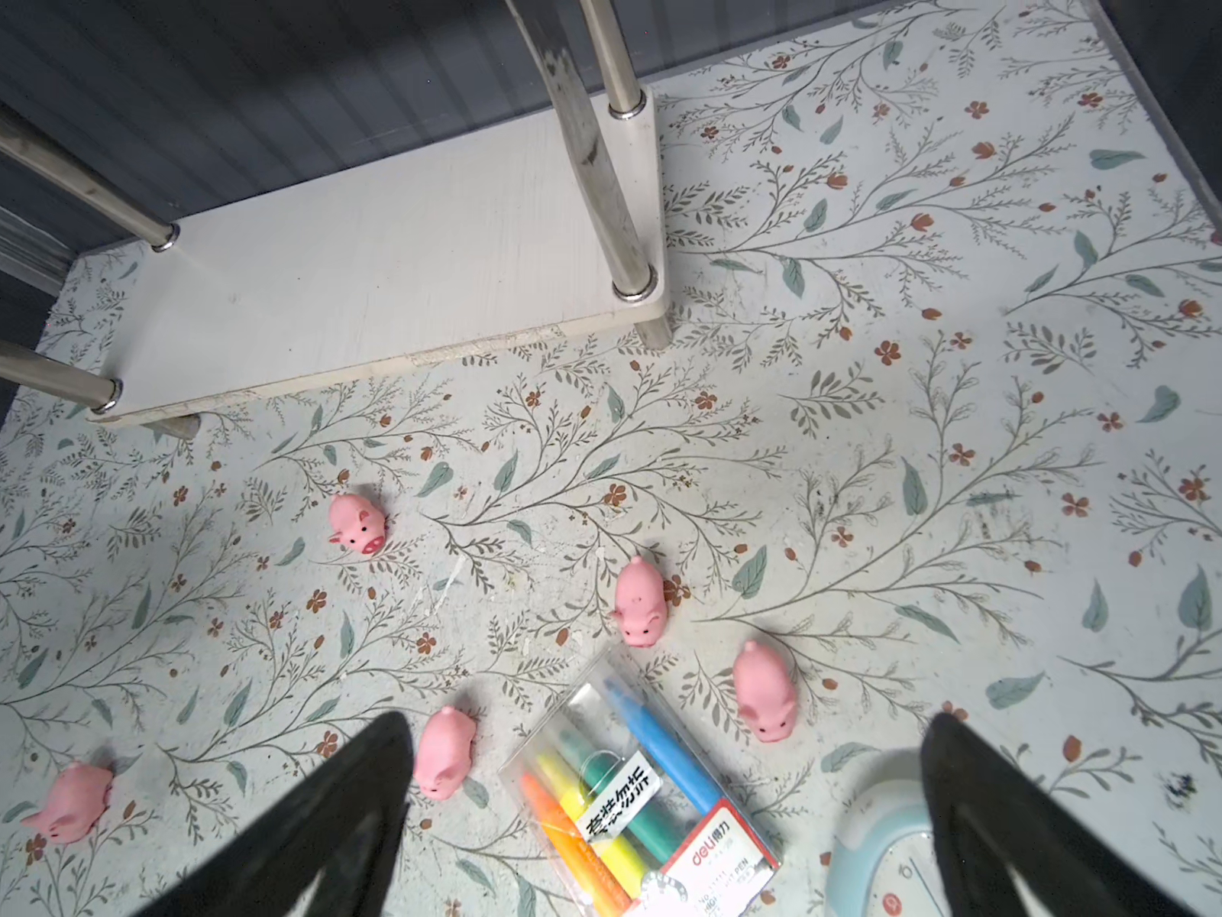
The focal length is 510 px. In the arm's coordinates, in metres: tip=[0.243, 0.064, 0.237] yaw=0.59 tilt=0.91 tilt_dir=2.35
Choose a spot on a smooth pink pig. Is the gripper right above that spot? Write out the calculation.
Smooth pink pig: pixel (641, 613)
Going straight down, the gripper lands at: (753, 706)
Offset right in the image ≈ -0.063 m
Offset up in the image ≈ 0.047 m
Image right, in the arm's axes = (cos(yaw), sin(yaw)) = (cos(0.59), sin(0.59)) = (0.831, 0.556)
Image up, in the arm's axes = (-sin(yaw), cos(yaw)) = (-0.556, 0.831)
Move = offset right × image right + offset up × image up = -0.063 × (0.831, 0.556) + 0.047 × (-0.556, 0.831) = (-0.078, 0.004) m
Goal = tip + move = (0.243, 0.064) + (-0.078, 0.004) = (0.165, 0.068) m
Distance to move = √((-0.078)² + 0.004²) = 0.078 m
Lined up (within 0.02 m)? 0.078 ≥ 0.02, so no
